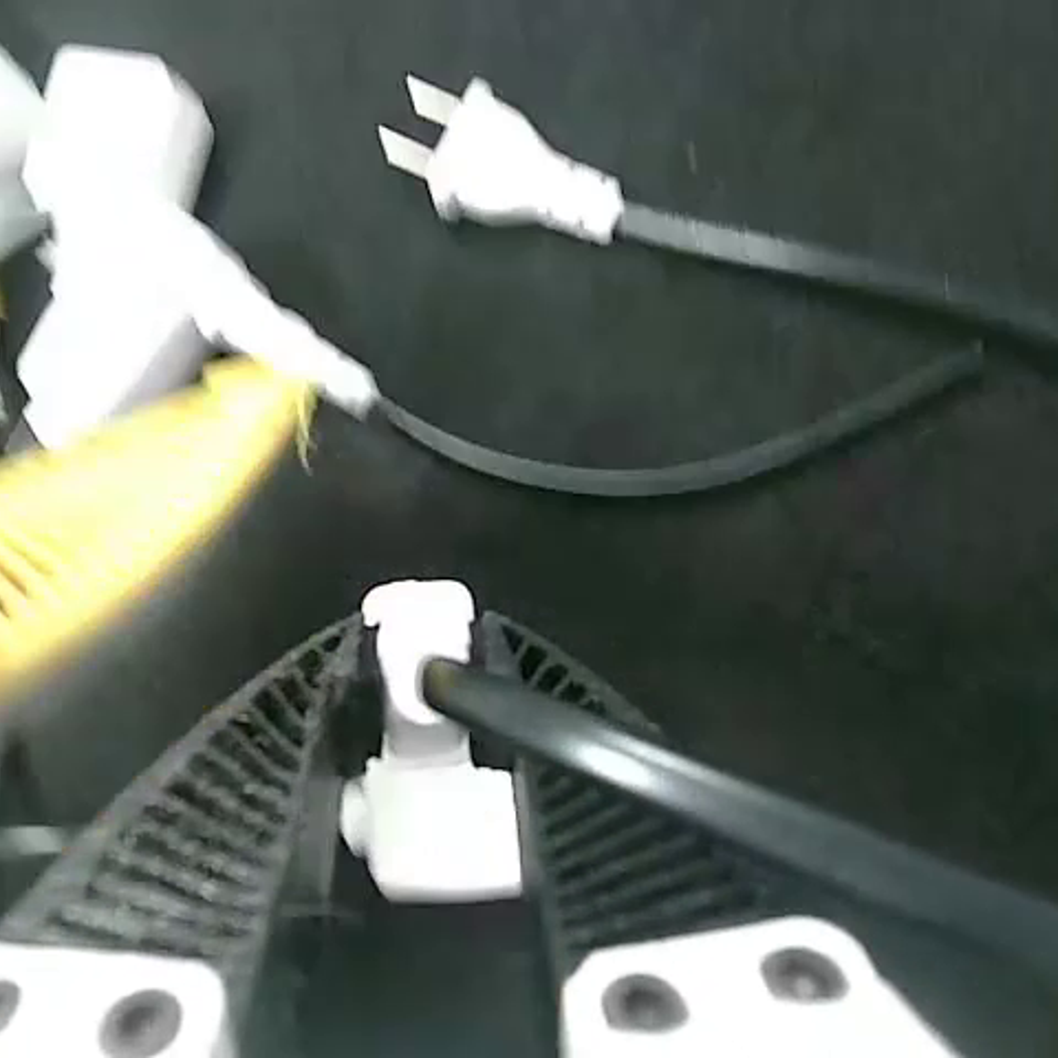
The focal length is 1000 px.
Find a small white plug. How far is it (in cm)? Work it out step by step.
Pixel: (492, 170)
Opposite edges: (466, 216), (533, 126)
Span in the image = √((533 − 466)² + (216 − 126)²) = 112 px
True span ≈ 2.3 cm
Depth = focal length × true span ÷ span in the image = 1000 × 2.3 ÷ 112 = 20.5 cm
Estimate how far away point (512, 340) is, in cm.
21.2
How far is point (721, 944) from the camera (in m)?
0.08
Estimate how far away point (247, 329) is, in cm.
20.7
